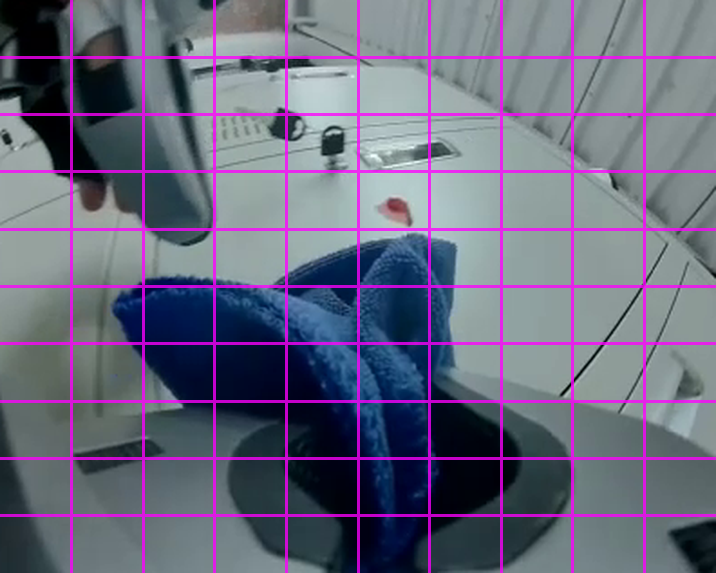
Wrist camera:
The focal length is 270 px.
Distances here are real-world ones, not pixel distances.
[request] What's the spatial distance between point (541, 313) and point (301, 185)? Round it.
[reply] approximately 8 inches
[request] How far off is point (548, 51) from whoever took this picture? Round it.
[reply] approximately 33 inches
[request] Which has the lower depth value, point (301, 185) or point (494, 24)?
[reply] point (301, 185)
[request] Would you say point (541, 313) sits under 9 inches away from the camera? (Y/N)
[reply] Y
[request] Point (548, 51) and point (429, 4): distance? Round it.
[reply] approximately 46 inches
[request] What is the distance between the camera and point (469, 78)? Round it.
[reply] approximately 54 inches
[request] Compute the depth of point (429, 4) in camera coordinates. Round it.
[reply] approximately 52 inches
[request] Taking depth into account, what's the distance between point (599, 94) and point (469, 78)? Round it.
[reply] approximately 36 inches
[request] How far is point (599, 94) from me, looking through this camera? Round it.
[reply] approximately 29 inches
